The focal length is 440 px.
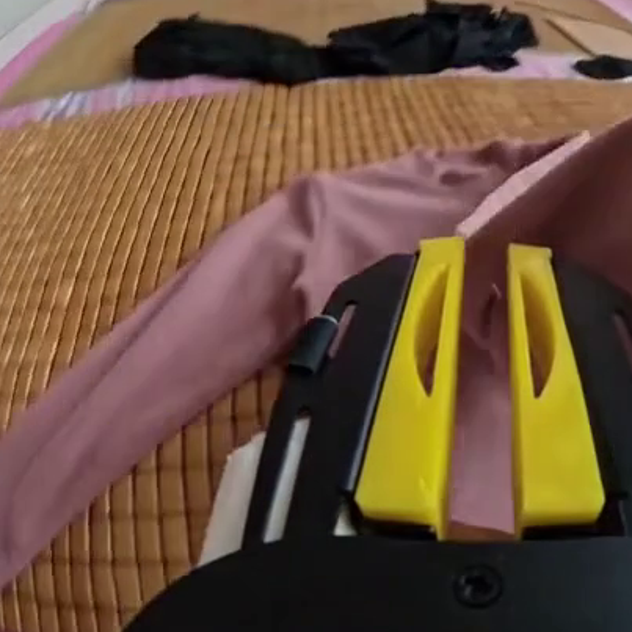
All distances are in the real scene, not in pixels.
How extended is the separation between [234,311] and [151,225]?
0.226 m

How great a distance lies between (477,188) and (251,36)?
0.740 meters

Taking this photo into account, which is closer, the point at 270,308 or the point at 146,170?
the point at 270,308

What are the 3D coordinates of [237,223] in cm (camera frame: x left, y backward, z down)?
(10.1, -55.6, -11.0)

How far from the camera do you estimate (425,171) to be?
0.595 m

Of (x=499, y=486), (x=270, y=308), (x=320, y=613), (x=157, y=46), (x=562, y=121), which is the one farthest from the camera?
(x=157, y=46)

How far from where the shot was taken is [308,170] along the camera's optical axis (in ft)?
2.162

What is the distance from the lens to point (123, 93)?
92.7 centimetres

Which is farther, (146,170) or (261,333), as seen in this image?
(146,170)

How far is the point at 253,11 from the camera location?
1208 mm

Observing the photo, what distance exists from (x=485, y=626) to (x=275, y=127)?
0.792 metres

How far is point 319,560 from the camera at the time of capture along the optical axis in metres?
0.059

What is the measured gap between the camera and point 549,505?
2.31 inches

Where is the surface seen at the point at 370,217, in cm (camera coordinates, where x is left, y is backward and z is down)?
(-6.6, -54.9, -12.3)

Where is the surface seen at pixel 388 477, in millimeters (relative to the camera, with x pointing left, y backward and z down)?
(-10, -71, 27)

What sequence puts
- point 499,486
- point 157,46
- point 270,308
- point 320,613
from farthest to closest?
point 157,46
point 270,308
point 499,486
point 320,613

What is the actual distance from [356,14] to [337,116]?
2.091 feet

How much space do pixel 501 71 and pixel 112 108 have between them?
34.52 inches

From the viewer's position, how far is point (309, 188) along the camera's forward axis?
572mm

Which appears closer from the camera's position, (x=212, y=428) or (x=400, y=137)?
(x=212, y=428)

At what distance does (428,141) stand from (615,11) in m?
1.385

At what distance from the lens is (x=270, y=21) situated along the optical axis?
112.4cm

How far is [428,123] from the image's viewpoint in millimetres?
715
